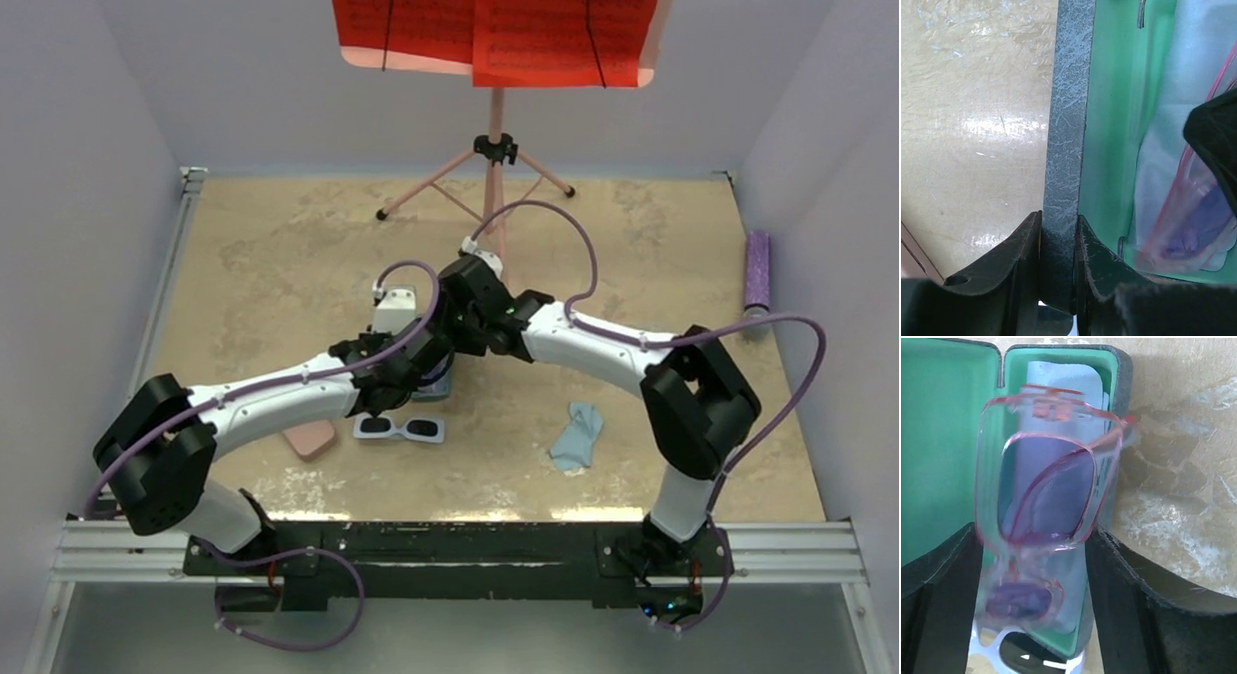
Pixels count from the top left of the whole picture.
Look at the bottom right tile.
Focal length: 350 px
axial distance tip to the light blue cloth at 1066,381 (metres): 0.059
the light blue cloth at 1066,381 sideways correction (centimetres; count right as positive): 1.6
